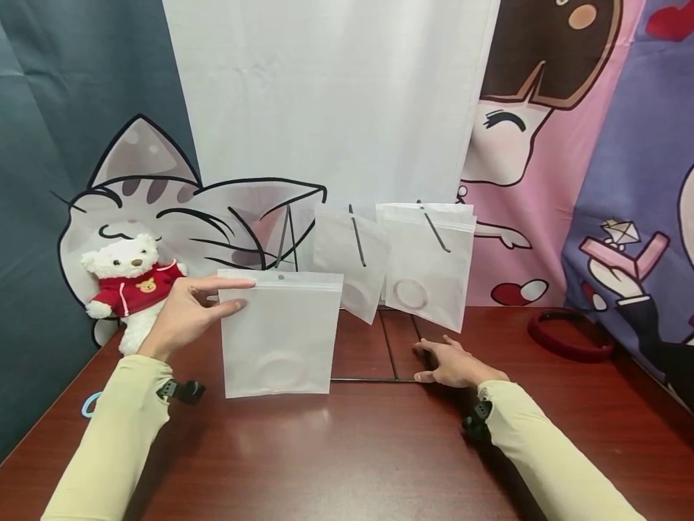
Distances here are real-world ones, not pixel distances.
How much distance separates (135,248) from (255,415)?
0.43 meters

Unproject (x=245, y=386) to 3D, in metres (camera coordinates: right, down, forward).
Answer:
(-0.155, 0.214, 0.501)

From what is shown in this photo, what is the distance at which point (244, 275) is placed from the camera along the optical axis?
0.41 m

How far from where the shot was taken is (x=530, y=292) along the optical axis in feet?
2.58

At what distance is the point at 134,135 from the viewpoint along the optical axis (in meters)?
0.58

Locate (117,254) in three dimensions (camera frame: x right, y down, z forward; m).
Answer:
(-0.454, -0.014, 0.621)

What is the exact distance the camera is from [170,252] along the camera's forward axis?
0.73 metres

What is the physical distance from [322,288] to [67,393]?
498 mm

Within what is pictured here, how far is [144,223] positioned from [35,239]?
0.21 metres

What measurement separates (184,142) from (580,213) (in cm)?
73.7

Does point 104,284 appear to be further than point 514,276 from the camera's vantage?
No

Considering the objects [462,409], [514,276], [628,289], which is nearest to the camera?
[462,409]

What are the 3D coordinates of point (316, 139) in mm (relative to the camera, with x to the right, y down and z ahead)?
(-54, -237, 593)

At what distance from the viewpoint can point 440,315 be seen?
63.9 centimetres

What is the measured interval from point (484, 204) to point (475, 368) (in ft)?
1.16

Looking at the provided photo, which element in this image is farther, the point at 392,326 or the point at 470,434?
the point at 392,326

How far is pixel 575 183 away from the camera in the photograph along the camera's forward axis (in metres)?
0.64

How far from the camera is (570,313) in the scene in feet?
2.54

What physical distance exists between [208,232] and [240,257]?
3.53 inches

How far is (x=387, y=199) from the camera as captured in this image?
64.3 centimetres

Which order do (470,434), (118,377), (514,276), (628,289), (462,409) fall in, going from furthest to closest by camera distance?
(514,276) → (628,289) → (462,409) → (470,434) → (118,377)

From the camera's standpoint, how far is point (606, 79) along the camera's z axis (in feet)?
1.84

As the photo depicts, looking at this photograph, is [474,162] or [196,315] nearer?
[196,315]
